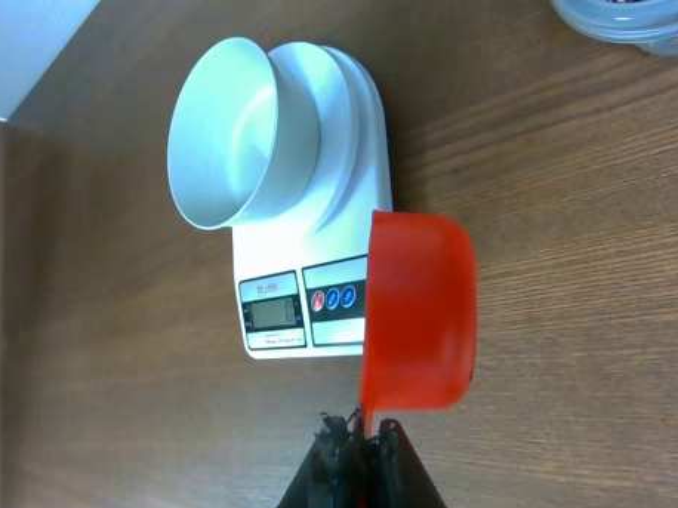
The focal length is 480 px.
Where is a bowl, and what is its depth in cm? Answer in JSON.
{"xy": [244, 120], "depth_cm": 35.6}
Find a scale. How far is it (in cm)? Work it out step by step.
Position in the image: (301, 252)
Edges: (283, 357), (345, 54)
Span in the image = √((345 - 283)² + (357 - 54)²) = 309 px
Actual span ≈ 21.8 cm
Depth = focal length · actual span / span in the image = 480 · 21.8 / 309 = 33.9 cm
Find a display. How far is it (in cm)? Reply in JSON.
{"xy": [274, 313], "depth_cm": 36.0}
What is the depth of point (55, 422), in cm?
67.7
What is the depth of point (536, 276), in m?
0.26
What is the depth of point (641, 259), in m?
0.22
